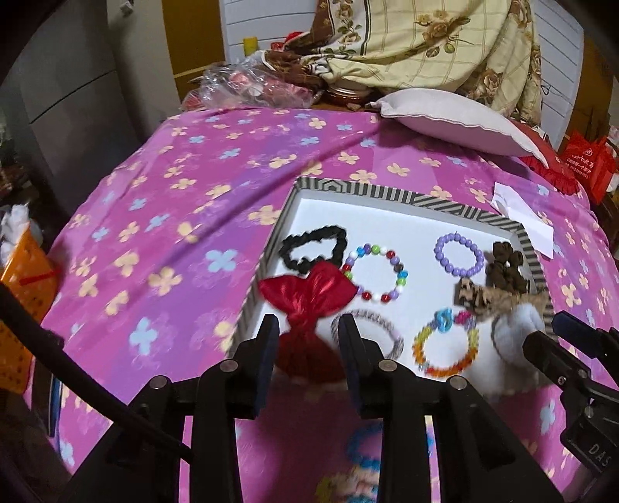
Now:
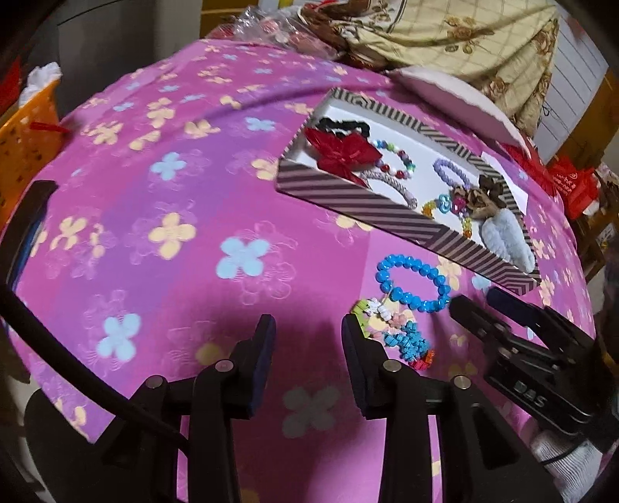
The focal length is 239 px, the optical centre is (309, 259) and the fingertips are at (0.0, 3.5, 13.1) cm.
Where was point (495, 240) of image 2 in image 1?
[509, 347]
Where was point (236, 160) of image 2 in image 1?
[199, 329]
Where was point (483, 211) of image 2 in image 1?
[494, 312]
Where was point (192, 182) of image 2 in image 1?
[165, 359]
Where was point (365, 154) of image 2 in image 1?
[335, 295]
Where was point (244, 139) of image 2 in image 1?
[205, 290]
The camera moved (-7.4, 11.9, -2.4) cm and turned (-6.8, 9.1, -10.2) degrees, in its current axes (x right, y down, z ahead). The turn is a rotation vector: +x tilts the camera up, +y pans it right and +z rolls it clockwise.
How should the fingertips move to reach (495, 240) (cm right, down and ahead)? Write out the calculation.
Match in image 1: (509, 347)
Lens distortion: too large to triangulate
Depth by eye ≈ 22.3 cm
Right of the camera ≈ 22.5 cm
Down from the camera ≈ -2.3 cm
From the fingertips = (right, down, depth) - fingertips = (22.5, -2.3, 22.3) - (0.0, 3.5, 13.1) = (22.5, -5.8, 9.2) cm
Would the fingertips close on that exact spot? no
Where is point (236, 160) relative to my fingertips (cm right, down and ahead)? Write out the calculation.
Match in image 1: (199, 329)
Lens distortion: too large to triangulate
Depth by eye ≈ 21.7 cm
Right of the camera ≈ -7.3 cm
Down from the camera ≈ -10.0 cm
From the fingertips = (right, down, depth) - fingertips = (-7.3, -10.0, 21.7) - (0.0, 3.5, 13.1) = (-7.3, -13.5, 8.6) cm
Would the fingertips close on that exact spot? no
